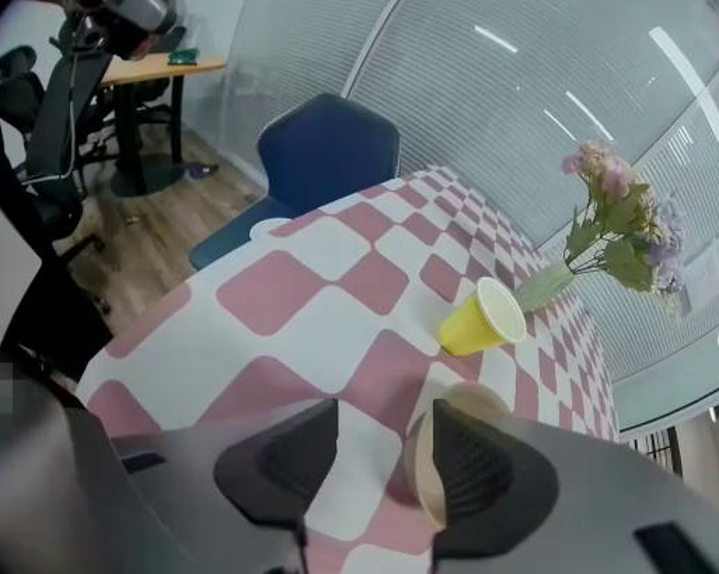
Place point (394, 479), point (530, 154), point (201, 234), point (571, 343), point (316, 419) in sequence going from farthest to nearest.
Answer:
point (201, 234) → point (530, 154) → point (571, 343) → point (394, 479) → point (316, 419)

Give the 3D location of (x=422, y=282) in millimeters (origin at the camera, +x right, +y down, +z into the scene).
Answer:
(86, -7, 284)

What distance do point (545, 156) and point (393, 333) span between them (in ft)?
3.009

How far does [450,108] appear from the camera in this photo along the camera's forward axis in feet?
2.150

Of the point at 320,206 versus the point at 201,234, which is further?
the point at 201,234

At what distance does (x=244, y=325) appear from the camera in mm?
168

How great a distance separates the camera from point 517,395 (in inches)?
9.06

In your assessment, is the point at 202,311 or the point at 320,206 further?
the point at 320,206

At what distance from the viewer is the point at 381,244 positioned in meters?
0.295

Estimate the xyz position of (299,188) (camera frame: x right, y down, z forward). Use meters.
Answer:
(-0.210, -0.336, 0.694)

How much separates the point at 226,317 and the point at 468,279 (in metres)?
0.349

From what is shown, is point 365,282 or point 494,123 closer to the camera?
point 365,282

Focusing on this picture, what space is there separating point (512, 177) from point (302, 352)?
951 millimetres

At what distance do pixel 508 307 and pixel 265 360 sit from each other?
0.235 meters

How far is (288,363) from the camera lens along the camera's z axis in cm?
16.4

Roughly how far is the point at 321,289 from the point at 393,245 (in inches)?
5.44

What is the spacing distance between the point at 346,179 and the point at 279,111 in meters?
0.942

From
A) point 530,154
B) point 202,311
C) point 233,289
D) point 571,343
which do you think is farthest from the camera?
point 530,154

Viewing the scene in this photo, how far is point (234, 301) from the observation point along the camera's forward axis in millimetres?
176

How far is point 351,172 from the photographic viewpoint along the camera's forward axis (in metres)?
0.619

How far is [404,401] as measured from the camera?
0.583 feet

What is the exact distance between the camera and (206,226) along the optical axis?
111.8 centimetres

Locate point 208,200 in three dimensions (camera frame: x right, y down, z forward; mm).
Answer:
(-993, -562, 1220)
